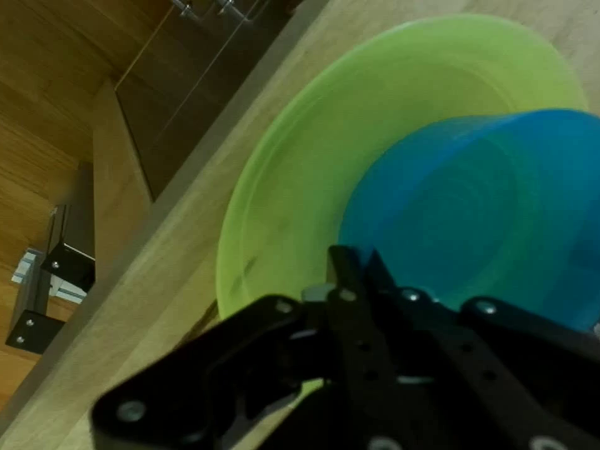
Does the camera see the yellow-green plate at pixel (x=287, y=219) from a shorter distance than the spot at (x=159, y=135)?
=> Yes.
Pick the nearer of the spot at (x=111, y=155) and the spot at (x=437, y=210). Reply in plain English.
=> Of the spot at (x=111, y=155) and the spot at (x=437, y=210), the camera is closer to the spot at (x=437, y=210).
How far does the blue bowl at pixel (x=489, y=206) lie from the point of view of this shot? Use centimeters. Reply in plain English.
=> From where the picture was taken, the blue bowl at pixel (x=489, y=206) is about 20.8 cm away.
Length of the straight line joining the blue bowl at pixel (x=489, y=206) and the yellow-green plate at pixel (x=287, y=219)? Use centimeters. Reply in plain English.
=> A straight line from the blue bowl at pixel (x=489, y=206) to the yellow-green plate at pixel (x=287, y=219) would be 9.0 cm long.
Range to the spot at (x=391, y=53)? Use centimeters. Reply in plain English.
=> Judging by eye, the spot at (x=391, y=53) is 17.1 cm from the camera.
